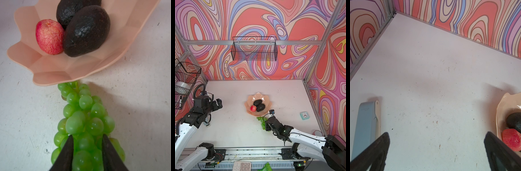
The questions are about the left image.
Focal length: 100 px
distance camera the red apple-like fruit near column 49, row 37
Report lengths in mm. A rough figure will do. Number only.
168

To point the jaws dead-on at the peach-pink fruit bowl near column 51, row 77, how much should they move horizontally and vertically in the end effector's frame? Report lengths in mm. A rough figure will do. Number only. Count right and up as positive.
[-51, +33]

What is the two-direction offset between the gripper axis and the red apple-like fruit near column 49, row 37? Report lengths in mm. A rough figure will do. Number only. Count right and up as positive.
[-62, +82]

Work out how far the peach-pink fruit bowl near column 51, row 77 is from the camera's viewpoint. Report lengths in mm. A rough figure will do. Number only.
142

